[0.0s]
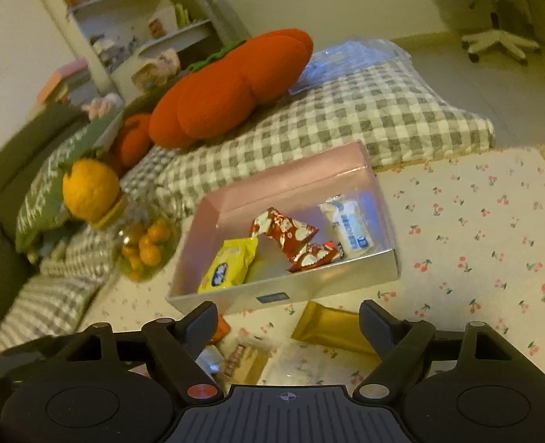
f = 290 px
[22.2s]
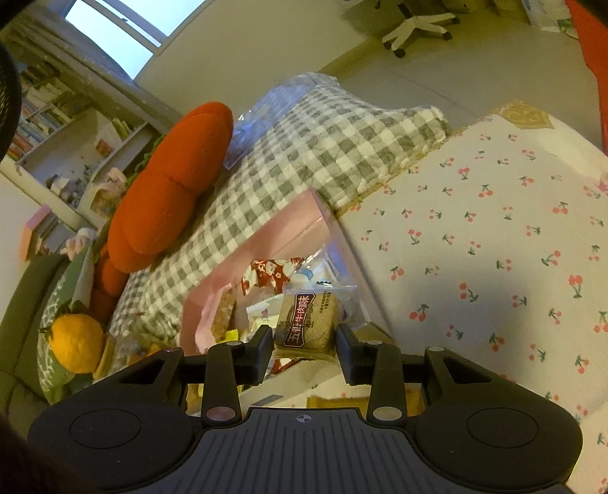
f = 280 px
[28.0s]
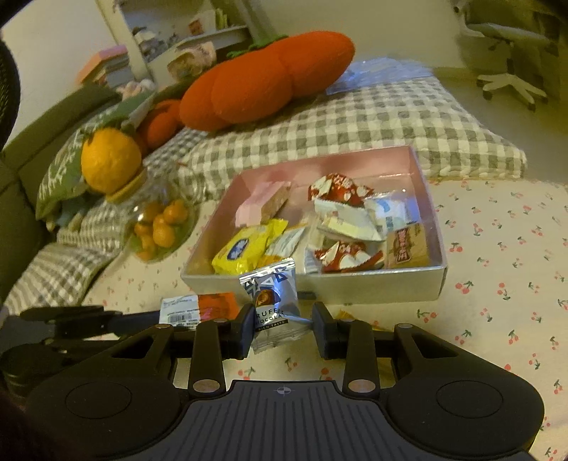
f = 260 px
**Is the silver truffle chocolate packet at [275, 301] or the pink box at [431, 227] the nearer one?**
silver truffle chocolate packet

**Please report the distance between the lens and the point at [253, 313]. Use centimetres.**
12.6

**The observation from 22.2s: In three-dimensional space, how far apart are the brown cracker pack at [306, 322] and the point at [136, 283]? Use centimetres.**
64.5

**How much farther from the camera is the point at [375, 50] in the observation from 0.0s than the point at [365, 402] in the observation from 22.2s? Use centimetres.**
36.7

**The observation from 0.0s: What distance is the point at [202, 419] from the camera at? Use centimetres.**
4.6

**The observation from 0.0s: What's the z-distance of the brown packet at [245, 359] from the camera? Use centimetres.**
24.5

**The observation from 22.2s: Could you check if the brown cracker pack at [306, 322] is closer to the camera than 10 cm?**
No

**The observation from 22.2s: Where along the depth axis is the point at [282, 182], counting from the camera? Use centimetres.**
34.5

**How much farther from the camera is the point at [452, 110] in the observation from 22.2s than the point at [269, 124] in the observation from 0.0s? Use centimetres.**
34.3

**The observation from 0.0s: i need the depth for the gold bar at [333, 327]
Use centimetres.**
24.0

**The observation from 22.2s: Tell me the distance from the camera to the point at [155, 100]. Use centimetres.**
163.9

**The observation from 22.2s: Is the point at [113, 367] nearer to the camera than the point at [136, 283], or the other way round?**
point at [113, 367]

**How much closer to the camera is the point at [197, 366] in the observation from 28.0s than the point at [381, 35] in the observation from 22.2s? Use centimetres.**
144.5

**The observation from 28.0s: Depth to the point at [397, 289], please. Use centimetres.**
19.6

